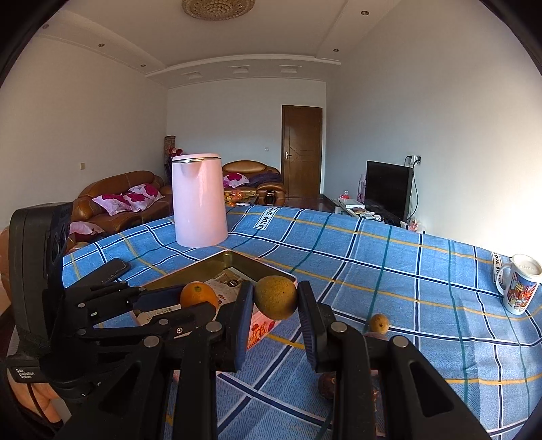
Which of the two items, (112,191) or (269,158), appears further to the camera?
(269,158)

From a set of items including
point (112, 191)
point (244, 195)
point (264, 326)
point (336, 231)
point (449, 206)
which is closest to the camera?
point (264, 326)

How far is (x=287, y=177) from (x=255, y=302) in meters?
4.451

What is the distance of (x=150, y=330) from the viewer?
102mm

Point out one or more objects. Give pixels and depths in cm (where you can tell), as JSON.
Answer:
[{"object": "yellow-green round fruit", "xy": [276, 297], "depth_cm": 10.7}, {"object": "printed mug", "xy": [518, 288]}, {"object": "blue checked tablecloth", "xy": [390, 271], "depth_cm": 35.7}]

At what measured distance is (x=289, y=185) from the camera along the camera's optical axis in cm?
444.1

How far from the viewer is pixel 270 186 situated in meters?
3.399

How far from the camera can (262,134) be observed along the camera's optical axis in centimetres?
396.3

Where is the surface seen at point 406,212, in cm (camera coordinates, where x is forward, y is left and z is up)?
(138.9, -104.3, 16.7)

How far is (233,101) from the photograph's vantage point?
3657mm

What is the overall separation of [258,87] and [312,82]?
1156 millimetres

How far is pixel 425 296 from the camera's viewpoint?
27.6cm

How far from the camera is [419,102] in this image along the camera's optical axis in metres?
1.141

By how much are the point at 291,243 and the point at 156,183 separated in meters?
3.500

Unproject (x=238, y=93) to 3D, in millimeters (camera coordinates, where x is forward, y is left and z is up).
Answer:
(3602, 724, 2923)

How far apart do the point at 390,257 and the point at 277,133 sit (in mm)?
4195

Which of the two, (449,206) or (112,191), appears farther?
(112,191)

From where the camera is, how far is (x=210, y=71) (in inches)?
117.43
